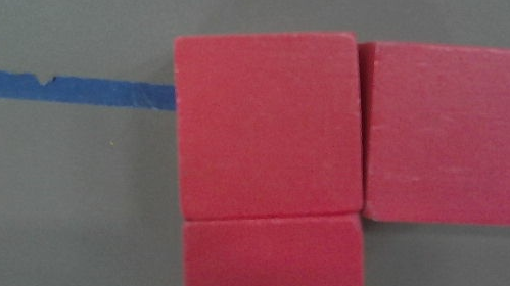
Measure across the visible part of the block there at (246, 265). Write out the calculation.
Physical size ≈ 5.0 cm
Edges: (184, 265), (363, 265)
Size in the image = 363 − 184 = 179 px
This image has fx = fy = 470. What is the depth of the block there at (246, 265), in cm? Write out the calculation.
Depth = focal length × physical size ÷ size in the image = 470 × 5.0 ÷ 179 = 13.1 cm
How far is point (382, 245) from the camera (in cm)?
18.1
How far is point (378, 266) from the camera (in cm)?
18.1
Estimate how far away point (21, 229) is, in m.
0.18
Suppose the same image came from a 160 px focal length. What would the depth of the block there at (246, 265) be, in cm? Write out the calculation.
Depth = focal length × physical size ÷ size in the image = 160 × 5.0 ÷ 179 = 4.5 cm
